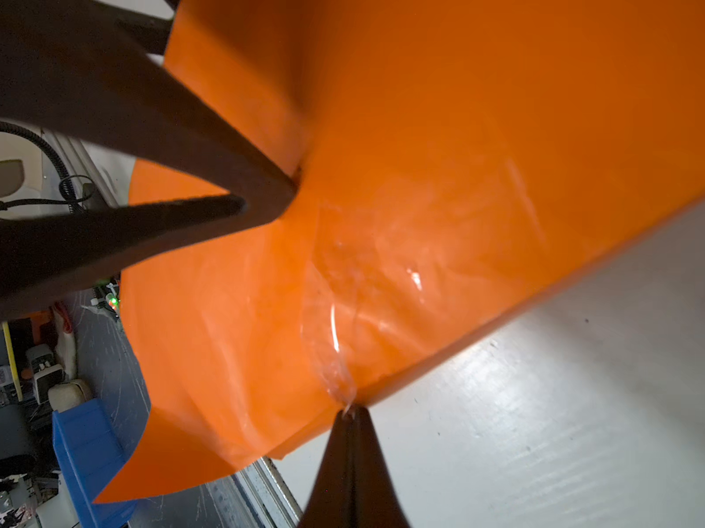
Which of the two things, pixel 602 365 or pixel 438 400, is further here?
pixel 438 400

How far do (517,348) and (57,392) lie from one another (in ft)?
2.619

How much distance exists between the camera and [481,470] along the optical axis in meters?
0.147

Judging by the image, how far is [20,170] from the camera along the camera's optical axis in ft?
1.660

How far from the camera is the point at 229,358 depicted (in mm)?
117

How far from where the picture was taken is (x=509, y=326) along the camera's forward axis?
0.418 feet

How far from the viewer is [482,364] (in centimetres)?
13.7

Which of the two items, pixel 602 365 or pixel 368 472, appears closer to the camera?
pixel 368 472

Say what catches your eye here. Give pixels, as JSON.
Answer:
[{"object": "paper", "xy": [491, 137]}]

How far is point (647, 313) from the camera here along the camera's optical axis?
10.2 centimetres

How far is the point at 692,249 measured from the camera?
93 mm

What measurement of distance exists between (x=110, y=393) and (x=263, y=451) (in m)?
0.540

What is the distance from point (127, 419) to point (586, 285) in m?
0.606

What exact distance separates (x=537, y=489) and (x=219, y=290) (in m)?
0.159

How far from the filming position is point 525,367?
12.7 cm

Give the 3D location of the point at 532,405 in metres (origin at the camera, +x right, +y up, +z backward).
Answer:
(0.077, -0.057, -0.128)

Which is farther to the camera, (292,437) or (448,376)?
(448,376)

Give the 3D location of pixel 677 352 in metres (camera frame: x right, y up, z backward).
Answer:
(0.109, -0.028, -0.099)
